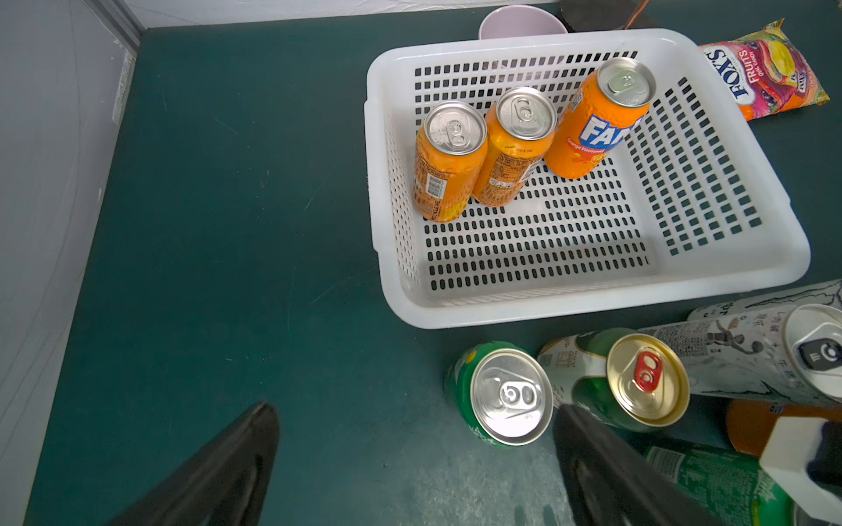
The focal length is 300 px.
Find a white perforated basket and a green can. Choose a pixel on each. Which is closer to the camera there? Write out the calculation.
White perforated basket: pixel (676, 223), depth ≈ 31.9 cm
Green can: pixel (498, 388), depth ≈ 19.4 cm
Depths: 19.4 < 31.9
Closer to the camera: green can
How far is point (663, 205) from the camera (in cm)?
33.2
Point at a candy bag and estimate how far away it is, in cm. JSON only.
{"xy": [750, 61], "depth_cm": 38.9}
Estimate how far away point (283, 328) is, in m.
0.314
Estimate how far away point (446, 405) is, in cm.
29.2
